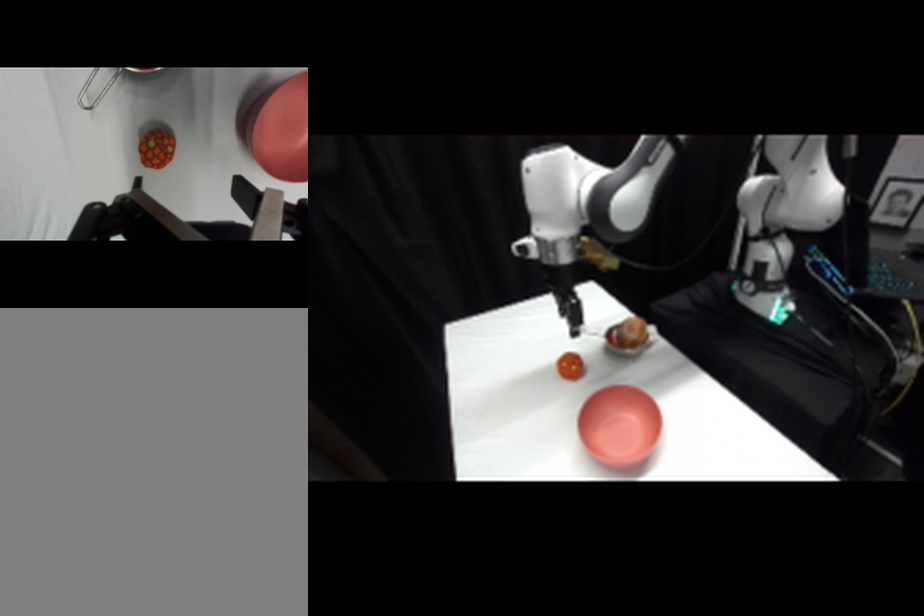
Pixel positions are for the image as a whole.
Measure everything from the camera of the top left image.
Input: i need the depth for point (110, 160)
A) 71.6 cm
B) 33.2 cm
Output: B) 33.2 cm
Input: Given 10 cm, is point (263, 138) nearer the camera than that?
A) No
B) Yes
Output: A) No
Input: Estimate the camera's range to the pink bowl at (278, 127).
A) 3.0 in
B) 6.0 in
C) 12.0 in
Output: C) 12.0 in
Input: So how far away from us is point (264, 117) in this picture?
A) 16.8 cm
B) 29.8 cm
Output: B) 29.8 cm
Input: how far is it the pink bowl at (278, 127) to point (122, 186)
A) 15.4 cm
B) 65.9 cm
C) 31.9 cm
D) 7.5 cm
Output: C) 31.9 cm
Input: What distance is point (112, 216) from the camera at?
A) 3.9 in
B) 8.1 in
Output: A) 3.9 in
